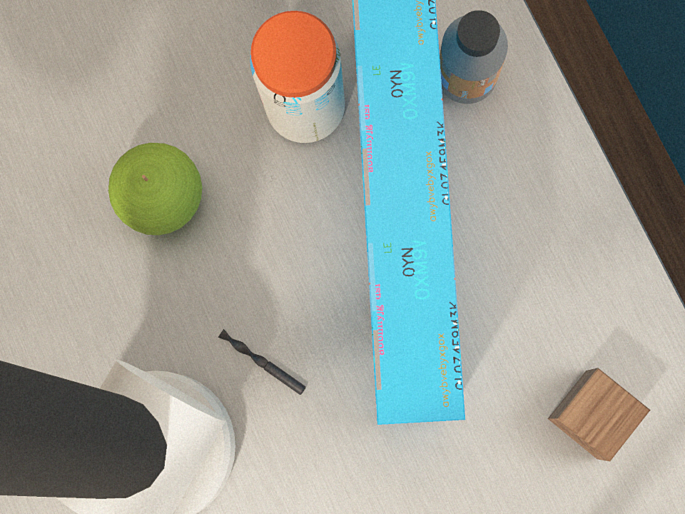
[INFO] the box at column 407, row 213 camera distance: 26.1 inches.
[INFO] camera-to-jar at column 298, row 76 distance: 28.7 inches.
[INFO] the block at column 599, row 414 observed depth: 30.4 inches.
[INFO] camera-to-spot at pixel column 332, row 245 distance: 33.2 inches.
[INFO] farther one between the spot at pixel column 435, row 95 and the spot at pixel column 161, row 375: The spot at pixel column 161, row 375.
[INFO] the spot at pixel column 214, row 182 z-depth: 33.6 inches.
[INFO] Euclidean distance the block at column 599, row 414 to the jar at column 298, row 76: 12.6 inches.
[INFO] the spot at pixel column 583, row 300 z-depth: 32.7 inches.
